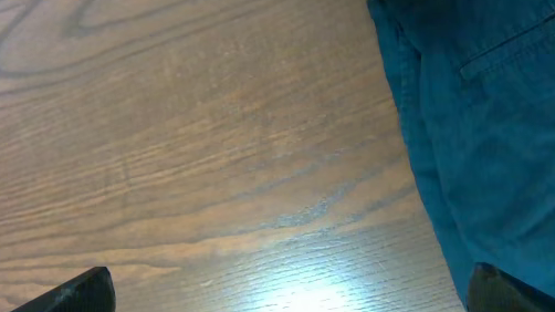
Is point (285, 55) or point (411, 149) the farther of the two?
point (285, 55)

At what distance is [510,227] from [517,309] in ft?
0.628

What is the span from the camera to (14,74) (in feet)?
1.206

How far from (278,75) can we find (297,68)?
0.017 m

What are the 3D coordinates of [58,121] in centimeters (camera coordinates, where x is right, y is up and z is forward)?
(-21.4, 3.4, 35.4)

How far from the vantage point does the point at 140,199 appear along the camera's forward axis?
330 mm

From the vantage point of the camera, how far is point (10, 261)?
1.231 ft

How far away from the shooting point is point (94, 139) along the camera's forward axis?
34.3 cm

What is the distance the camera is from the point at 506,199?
23.0 cm

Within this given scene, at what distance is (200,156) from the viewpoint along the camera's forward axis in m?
0.312

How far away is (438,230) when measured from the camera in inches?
9.87

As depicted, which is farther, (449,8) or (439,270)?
(439,270)

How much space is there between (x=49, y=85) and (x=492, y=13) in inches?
15.18

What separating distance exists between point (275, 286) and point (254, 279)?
0.062 feet

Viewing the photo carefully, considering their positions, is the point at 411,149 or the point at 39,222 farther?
the point at 39,222

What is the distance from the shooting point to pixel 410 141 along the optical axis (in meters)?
0.254

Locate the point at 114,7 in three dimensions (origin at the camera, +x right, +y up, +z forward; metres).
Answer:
(-0.149, 0.136, 0.333)

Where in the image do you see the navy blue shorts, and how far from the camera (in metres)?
(523, 132), 0.227 metres
